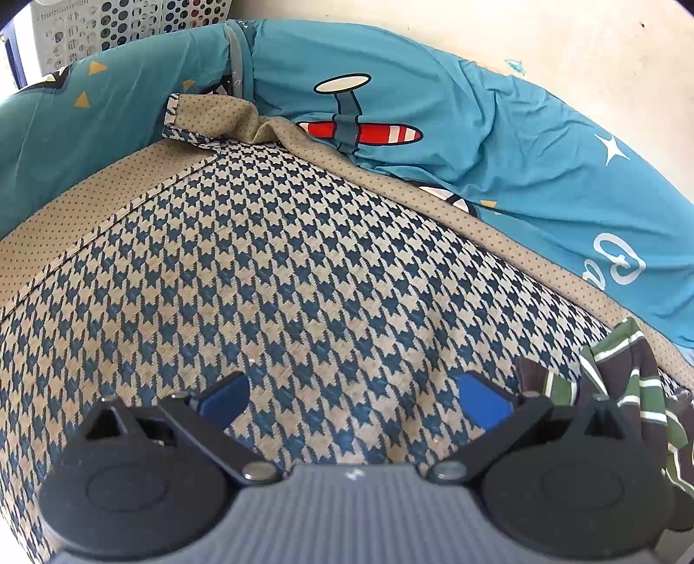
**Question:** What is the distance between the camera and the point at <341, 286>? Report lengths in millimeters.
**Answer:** 264 millimeters

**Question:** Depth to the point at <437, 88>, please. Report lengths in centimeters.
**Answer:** 29.6 centimeters

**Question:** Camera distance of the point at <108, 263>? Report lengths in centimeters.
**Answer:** 22.4 centimeters

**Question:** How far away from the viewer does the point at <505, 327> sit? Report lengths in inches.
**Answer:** 10.5 inches

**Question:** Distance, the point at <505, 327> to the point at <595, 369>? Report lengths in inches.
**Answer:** 3.9 inches

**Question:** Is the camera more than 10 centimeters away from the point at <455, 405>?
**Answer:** yes

